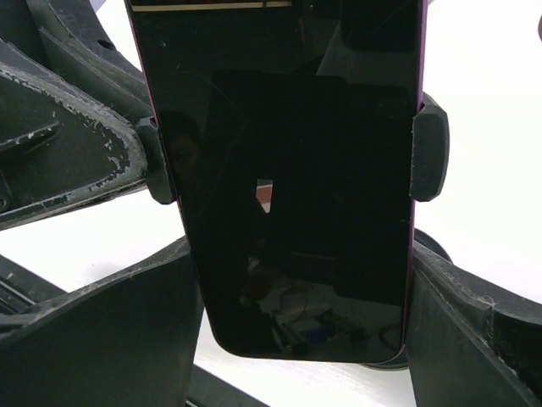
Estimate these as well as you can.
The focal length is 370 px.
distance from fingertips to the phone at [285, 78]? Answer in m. ~0.078 metres
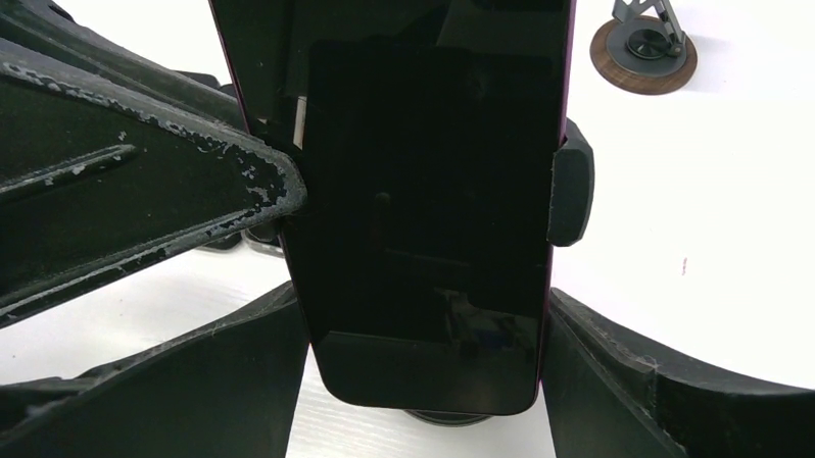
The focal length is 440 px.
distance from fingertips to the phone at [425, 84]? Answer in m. ~0.078 metres
